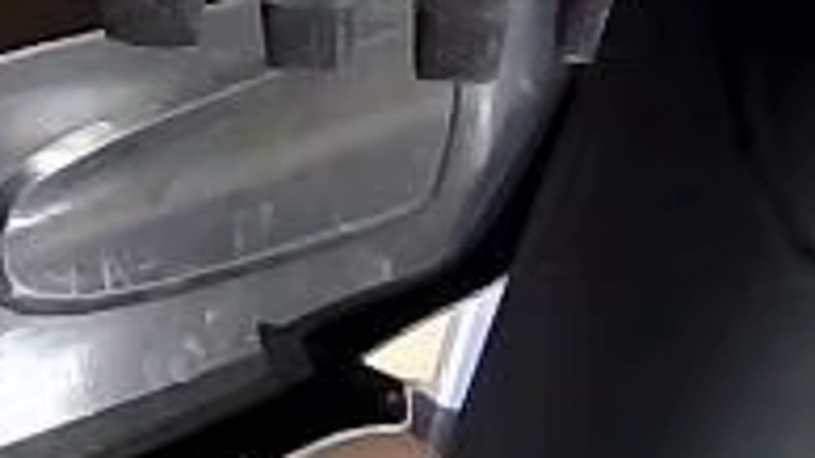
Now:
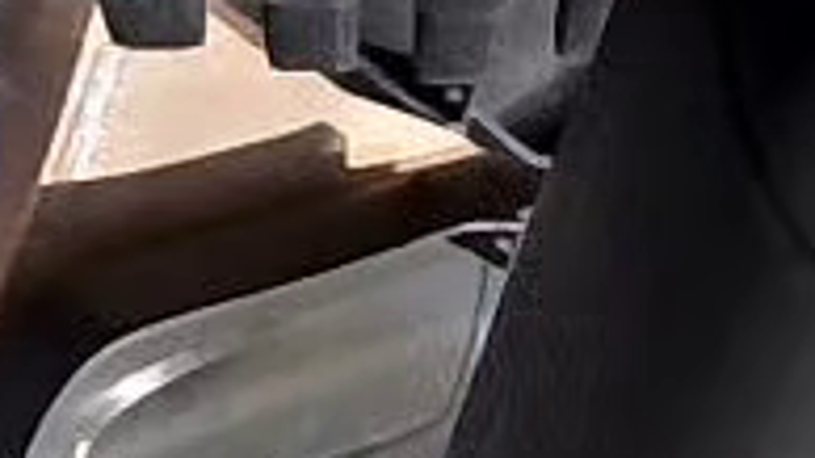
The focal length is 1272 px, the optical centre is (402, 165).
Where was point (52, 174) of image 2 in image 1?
out of view
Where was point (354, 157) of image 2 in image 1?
out of view
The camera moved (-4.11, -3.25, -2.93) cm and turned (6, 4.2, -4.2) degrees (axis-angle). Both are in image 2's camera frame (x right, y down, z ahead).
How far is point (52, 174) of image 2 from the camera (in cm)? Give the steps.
Same point in image 1: out of view, so can't triangulate
Estimated depth ≈ 29.1 cm
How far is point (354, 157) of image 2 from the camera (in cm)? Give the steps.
Same point in image 1: out of view, so can't triangulate
Estimated depth ≈ 33.8 cm
